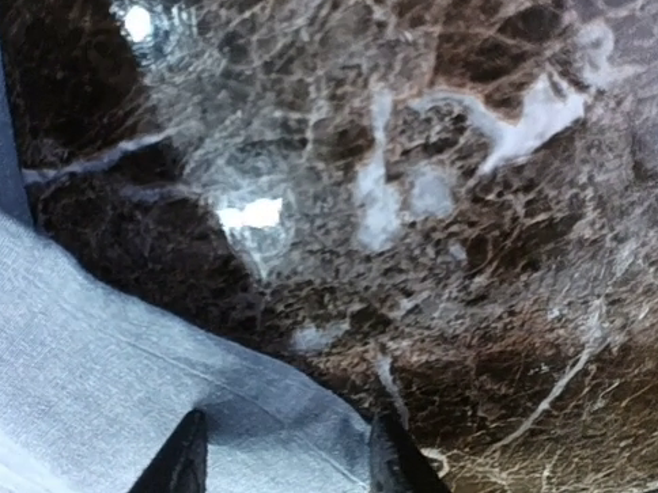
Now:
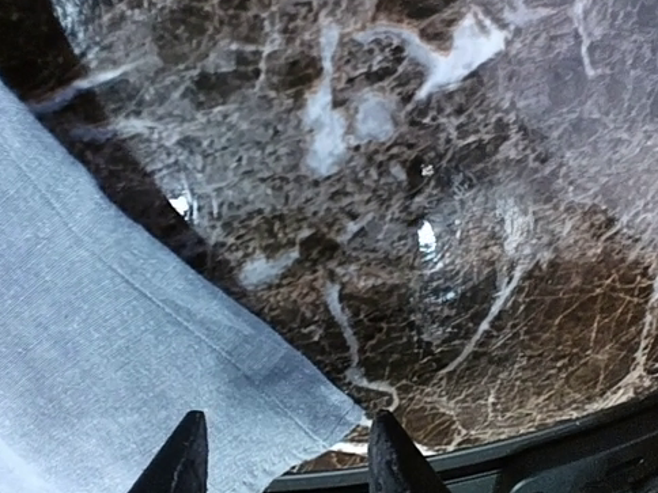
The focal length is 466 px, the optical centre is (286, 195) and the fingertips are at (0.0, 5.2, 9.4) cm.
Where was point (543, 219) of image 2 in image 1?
[617, 302]
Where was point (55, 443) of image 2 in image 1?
[95, 476]
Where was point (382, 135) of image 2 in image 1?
[441, 211]
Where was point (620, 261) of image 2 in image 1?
out of view
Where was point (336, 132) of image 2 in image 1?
[390, 207]
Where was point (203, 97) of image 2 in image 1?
[248, 165]
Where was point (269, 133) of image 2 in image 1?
[318, 206]
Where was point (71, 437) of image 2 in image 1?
[110, 471]
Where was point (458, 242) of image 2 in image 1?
[521, 323]
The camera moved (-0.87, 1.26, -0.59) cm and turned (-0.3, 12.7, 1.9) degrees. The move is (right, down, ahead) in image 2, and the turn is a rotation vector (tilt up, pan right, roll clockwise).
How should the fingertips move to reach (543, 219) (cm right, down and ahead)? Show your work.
In image 1: (617, 302)
Lens distortion: too large to triangulate
Estimated depth ≈ 8.7 cm
Right of the camera ≈ 5.3 cm
Down from the camera ≈ 0.5 cm
From the fingertips = (right, down, depth) − fingertips = (5.3, 0.5, 8.7) − (0.0, 5.2, 9.4) = (5.3, -4.7, -0.7) cm
Between the fingers? no
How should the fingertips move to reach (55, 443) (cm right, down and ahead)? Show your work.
In image 1: (95, 476)
Lens distortion: too large to triangulate
Estimated depth ≈ 11.3 cm
Right of the camera ≈ -6.9 cm
Down from the camera ≈ 7.4 cm
From the fingertips = (right, down, depth) − fingertips = (-6.9, 7.4, 11.3) − (0.0, 5.2, 9.4) = (-6.9, 2.2, 1.9) cm
Between the fingers? no
